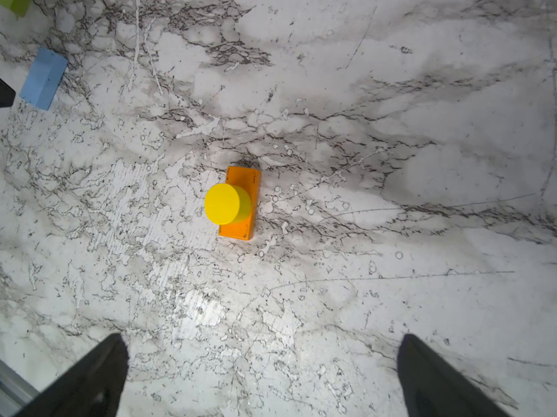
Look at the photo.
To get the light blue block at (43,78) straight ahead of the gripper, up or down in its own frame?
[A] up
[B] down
[A]
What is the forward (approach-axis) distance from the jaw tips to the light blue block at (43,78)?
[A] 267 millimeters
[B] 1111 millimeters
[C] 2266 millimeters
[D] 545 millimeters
[A]
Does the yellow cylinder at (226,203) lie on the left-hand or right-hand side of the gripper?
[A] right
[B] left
[B]
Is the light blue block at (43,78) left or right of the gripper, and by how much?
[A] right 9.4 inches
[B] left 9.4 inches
[B]
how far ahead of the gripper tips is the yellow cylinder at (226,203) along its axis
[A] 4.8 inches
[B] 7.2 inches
[A]
